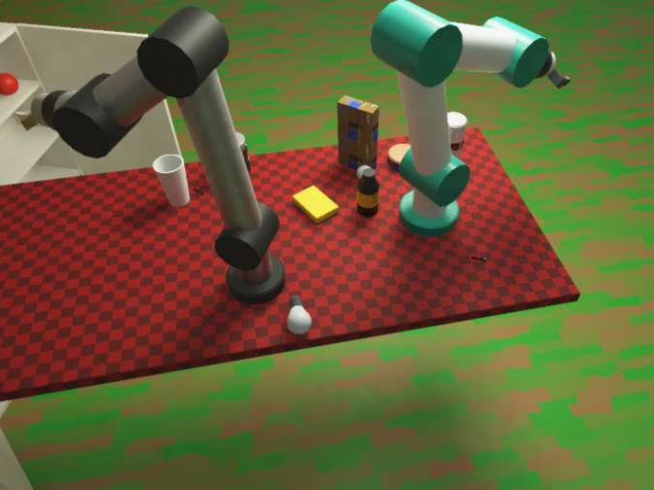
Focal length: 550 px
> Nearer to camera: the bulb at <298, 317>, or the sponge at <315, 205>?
The bulb.
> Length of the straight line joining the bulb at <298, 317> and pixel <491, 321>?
130 cm.
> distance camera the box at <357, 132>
135 cm.
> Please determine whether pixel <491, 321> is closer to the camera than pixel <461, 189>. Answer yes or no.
No.
